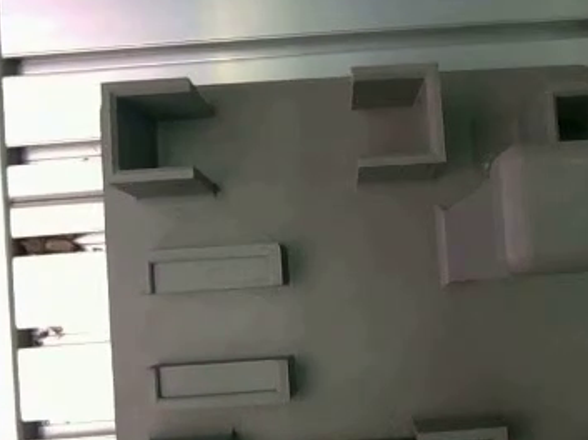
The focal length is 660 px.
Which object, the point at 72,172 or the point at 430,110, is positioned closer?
the point at 430,110

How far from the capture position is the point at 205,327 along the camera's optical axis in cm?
28.0

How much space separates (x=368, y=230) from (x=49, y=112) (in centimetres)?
14.9

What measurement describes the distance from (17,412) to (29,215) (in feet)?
0.279

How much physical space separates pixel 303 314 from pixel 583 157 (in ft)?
0.521

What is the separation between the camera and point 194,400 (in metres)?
0.267

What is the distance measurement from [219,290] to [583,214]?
0.173 metres

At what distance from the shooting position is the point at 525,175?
14.1 cm

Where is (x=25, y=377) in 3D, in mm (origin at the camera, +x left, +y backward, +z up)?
(115, -292, -68)

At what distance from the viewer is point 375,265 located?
0.911ft

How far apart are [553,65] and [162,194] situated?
0.588 ft

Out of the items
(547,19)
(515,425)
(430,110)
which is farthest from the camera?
(547,19)

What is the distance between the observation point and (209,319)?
280mm

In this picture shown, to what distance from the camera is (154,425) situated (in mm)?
277

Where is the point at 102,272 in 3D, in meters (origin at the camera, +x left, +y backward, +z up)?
(0.082, -0.292, -0.023)

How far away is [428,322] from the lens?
0.274m

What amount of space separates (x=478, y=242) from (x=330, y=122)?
0.378 ft

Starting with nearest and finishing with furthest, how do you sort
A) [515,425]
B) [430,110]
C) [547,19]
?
[430,110]
[515,425]
[547,19]

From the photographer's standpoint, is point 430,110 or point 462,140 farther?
point 462,140

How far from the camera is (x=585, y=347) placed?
0.270 meters

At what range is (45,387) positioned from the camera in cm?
29.1

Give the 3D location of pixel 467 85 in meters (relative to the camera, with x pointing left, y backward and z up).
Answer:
(-0.075, -0.283, 0.058)

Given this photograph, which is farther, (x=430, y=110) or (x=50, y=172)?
(x=50, y=172)
